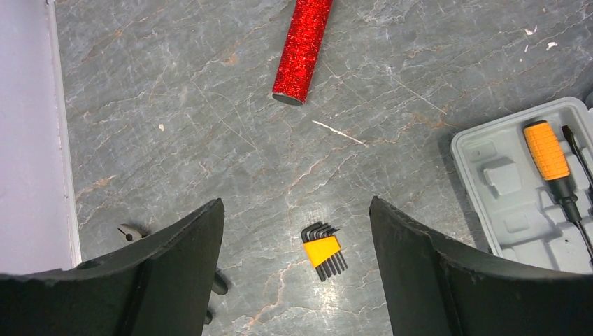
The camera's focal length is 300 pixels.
point (x=154, y=210) camera range	385mm
less depth (point (x=400, y=180) vs point (x=163, y=280))	point (x=163, y=280)
distant one of point (x=506, y=17), point (x=175, y=158)	point (x=175, y=158)
Euclidean distance point (x=163, y=280) to point (x=154, y=210)	338mm
